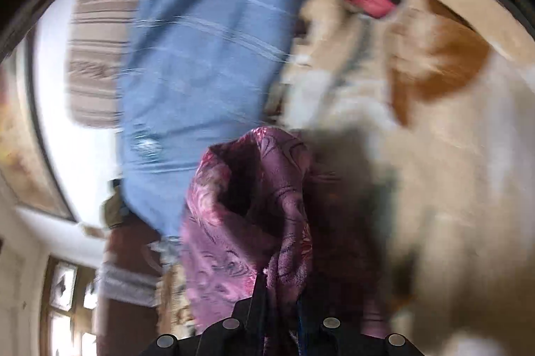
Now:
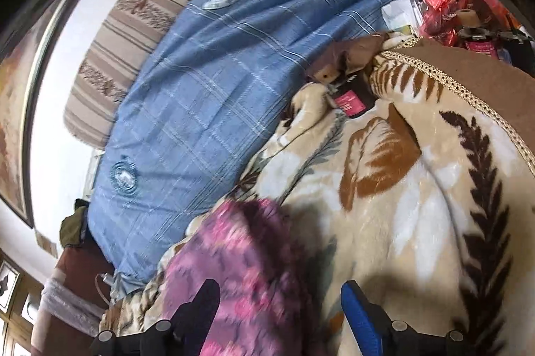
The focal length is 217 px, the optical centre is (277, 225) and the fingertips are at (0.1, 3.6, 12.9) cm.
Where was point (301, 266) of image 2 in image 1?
[350, 209]
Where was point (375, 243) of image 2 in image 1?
[464, 168]
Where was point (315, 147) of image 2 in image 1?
[345, 57]
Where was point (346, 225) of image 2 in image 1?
[410, 146]
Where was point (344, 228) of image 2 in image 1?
[406, 150]
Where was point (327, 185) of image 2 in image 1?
[369, 97]
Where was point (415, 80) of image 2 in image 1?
out of view
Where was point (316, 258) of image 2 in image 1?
[369, 198]
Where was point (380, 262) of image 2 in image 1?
[476, 196]
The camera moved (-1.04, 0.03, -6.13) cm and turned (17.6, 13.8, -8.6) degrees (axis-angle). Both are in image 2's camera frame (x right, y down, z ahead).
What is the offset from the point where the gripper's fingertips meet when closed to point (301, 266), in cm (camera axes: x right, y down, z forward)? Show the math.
Same point in image 1: (350, 209)
Lens distortion: small
With the camera's turn undone = (350, 209) rotated by (-17.6, -13.8, 8.6) degrees = (293, 283)
Disparity in y = 283 - 266 = 17 px
Pixels from centre = 283 - 225 = 58 px
Depth = (focal length * move down - pixels from centre * move ahead) / disparity = (217 * 0.03 - 58 * (-6.13)) / 17 = (6.51 - (-355.54)) / 17 = 362.05 / 17 = 21.3 cm
Right of the camera = (x - centre x) * depth / focal length = (301 - 277) * 21.3 / 217 = 2.4 cm
Down from the camera = (y - centre y) * depth / focal length = (266 - 225) * 21.3 / 217 = 4.0 cm
From the fingertips = (right, down, depth) - fingertips = (2.4, 4.0, 21.3) - (0.1, 3.6, 12.9) = (2.3, 0.4, 8.4) cm
Is that point where the fingertips would close? no
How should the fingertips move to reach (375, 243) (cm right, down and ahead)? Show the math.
Same point in image 1: (464, 168)
Lens distortion: too large to triangulate
Depth: about 14.9 cm
Right of the camera: about 7.3 cm
Down from the camera: about 1.4 cm
From the fingertips = (right, down, depth) - fingertips = (7.3, 1.4, 14.9) - (0.1, 3.6, 12.9) = (7.2, -2.2, 2.0) cm
Is that point where the fingertips would close? no
